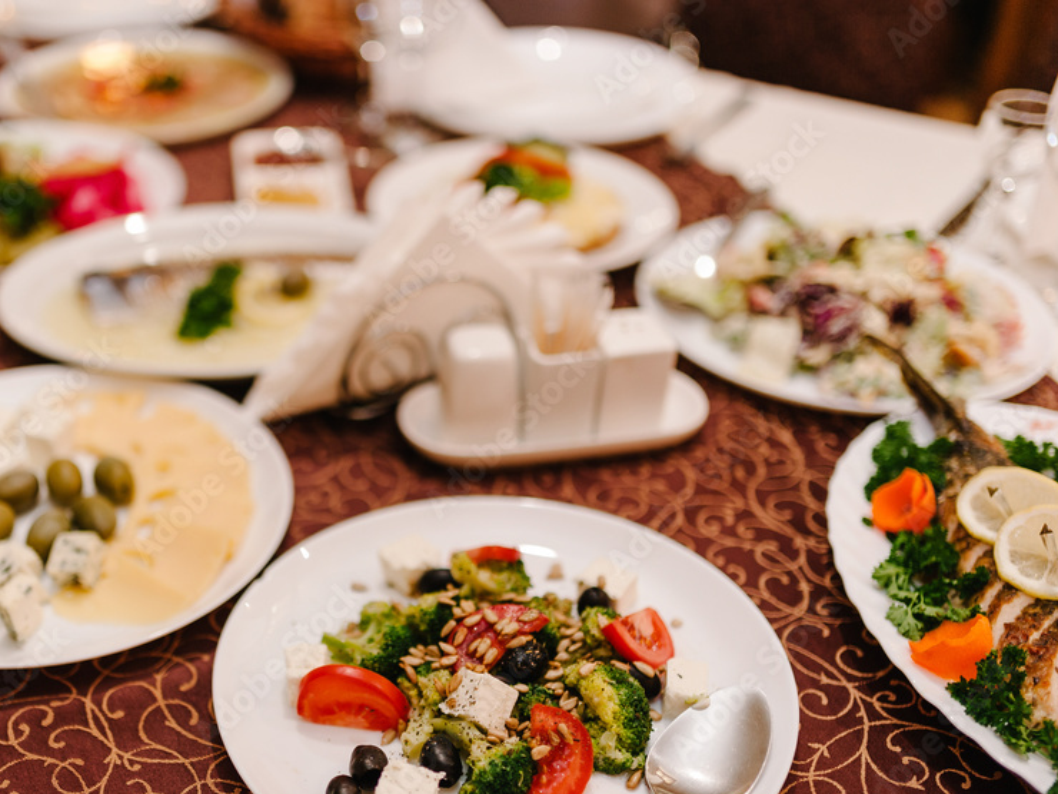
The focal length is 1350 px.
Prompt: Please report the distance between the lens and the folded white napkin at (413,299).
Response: 75.5 centimeters or so.

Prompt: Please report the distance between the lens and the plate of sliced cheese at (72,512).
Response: 69.8 centimeters or so.

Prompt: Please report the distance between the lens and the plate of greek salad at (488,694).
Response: 56.3 centimeters or so.

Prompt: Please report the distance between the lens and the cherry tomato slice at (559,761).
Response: 55.3 centimeters or so.

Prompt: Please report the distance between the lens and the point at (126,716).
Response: 60.6 centimeters or so.

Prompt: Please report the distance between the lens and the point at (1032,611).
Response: 57.2 centimeters or so.

